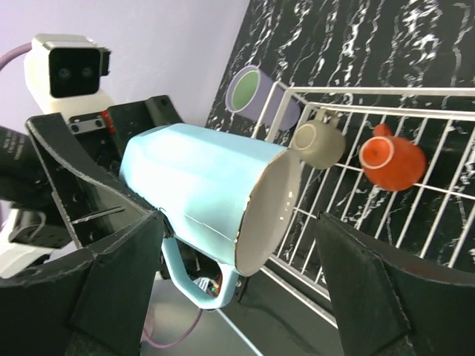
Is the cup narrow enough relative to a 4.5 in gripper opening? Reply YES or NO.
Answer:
YES
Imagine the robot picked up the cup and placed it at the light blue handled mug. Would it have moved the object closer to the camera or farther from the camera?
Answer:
closer
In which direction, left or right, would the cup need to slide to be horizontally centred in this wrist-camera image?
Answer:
left
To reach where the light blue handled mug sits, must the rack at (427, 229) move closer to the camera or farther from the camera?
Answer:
closer
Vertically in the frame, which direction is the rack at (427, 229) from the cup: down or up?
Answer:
down
